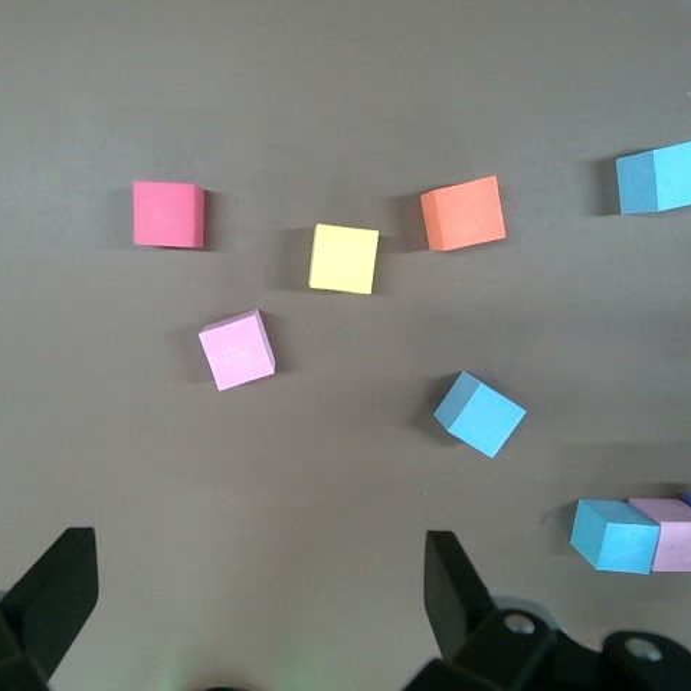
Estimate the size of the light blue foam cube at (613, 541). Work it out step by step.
Physical span ≈ 8.2 cm
Edge pixels: (609, 570), (621, 501)
Span in the image = √((621 - 609)² + (570 - 501)²) = 70 px
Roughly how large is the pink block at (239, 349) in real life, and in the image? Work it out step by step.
Physical span ≈ 6.4 cm
Edge pixels: (207, 360), (267, 340)
Span in the image = √((267 - 207)² + (360 - 340)²) = 63 px
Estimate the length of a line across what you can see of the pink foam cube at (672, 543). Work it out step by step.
Physical span ≈ 8.2 cm
Edge pixels: (672, 498), (672, 570)
Span in the image = 570 - 498 = 72 px
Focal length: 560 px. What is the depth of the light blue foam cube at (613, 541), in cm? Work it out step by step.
Distance from the camera = focal length · physical span / span in the image = 560 · 8.2 / 70 = 65.6 cm
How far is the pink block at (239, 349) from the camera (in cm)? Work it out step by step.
Distance from the camera = focal length · physical span / span in the image = 560 · 6.4 / 63 = 56.9 cm
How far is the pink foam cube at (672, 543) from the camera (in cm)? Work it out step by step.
Distance from the camera = focal length · physical span / span in the image = 560 · 8.2 / 72 = 63.8 cm
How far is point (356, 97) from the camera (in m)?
0.576
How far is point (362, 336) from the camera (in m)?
0.624
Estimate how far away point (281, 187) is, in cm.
59.2
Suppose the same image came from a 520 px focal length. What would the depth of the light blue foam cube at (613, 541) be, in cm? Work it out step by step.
Distance from the camera = focal length · physical span / span in the image = 520 · 8.2 / 70 = 60.9 cm
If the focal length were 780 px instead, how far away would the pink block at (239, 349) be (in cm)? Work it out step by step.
Distance from the camera = focal length · physical span / span in the image = 780 · 6.4 / 63 = 79.2 cm
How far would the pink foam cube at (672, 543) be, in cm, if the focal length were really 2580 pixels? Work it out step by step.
Distance from the camera = focal length · physical span / span in the image = 2580 · 8.2 / 72 = 293.8 cm
